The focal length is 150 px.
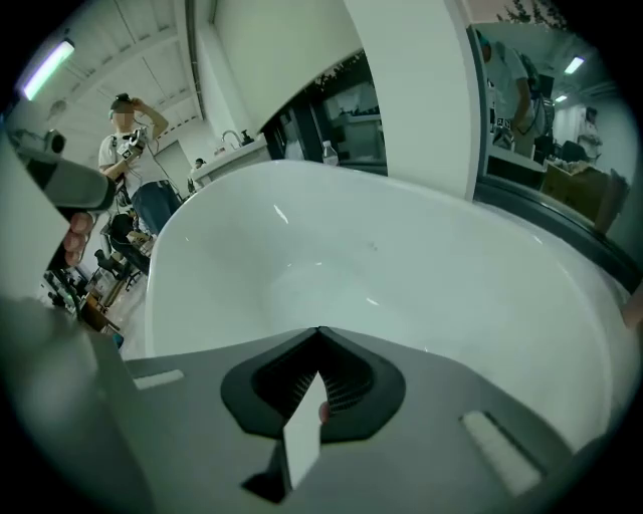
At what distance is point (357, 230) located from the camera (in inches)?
20.36

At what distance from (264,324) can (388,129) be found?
2.742ft

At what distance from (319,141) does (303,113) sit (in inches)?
8.50

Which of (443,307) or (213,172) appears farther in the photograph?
(213,172)

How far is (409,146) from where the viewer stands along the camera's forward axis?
27.8 cm

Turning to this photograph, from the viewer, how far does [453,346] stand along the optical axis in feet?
1.016

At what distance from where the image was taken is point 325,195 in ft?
1.798

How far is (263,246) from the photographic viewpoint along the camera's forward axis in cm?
76.5

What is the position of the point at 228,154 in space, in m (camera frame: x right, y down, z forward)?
(-0.558, -0.593, 0.707)

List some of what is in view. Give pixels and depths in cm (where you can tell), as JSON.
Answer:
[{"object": "tub basin", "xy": [332, 262], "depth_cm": 73.0}, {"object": "person", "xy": [125, 142]}]

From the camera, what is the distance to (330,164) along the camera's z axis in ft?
1.980

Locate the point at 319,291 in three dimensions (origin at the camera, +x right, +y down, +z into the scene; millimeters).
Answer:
(-18, 172, 697)

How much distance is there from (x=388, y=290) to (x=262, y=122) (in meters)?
1.558

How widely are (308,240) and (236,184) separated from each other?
481 millimetres

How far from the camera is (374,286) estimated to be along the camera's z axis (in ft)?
1.869

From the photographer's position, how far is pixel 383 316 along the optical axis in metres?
0.525

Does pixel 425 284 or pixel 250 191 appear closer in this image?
pixel 425 284
